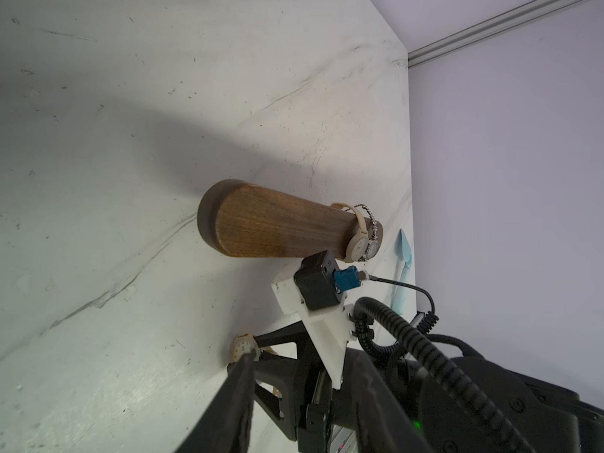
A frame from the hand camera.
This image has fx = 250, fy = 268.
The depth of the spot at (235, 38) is 0.27 m.
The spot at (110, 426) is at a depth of 0.18 m.
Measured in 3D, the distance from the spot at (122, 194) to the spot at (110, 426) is 0.16 m.
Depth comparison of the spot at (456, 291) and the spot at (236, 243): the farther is the spot at (456, 291).
